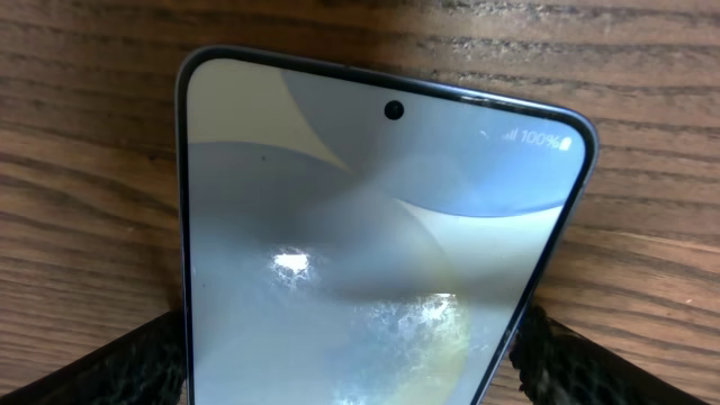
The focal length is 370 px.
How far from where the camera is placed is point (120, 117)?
2.87 inches

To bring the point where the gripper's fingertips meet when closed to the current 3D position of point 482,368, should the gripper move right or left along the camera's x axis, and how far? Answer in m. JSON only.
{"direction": "right", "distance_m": 0.032}

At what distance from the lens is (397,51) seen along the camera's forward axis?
0.219 feet

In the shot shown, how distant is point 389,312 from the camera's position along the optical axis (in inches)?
3.41

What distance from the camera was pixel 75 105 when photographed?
0.07 metres

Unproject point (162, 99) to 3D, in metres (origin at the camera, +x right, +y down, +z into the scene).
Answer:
(-0.039, -0.020, 0.071)

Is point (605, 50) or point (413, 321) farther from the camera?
point (413, 321)

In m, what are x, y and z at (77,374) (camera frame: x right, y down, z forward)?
(-0.048, 0.029, 0.062)

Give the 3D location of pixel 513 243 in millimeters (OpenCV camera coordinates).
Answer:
(33, 9, 78)

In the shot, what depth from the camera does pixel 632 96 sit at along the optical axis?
70 mm

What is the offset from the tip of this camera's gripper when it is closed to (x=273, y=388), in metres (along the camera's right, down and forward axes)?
(-0.022, 0.016, 0.003)

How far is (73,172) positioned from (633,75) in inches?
4.55

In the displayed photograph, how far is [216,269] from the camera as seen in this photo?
8.3 cm

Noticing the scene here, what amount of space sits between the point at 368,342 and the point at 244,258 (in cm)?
3.7

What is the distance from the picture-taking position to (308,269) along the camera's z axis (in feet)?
0.27

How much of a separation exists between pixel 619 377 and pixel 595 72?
55mm

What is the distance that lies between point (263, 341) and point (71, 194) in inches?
2.18

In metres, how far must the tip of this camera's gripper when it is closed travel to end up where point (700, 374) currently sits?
0.10

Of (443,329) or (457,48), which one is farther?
(443,329)

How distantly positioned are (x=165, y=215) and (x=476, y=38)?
0.07 metres

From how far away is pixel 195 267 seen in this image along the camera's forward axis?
83mm

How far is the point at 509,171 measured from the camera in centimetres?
7.2

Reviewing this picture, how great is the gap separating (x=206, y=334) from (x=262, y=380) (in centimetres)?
2.0
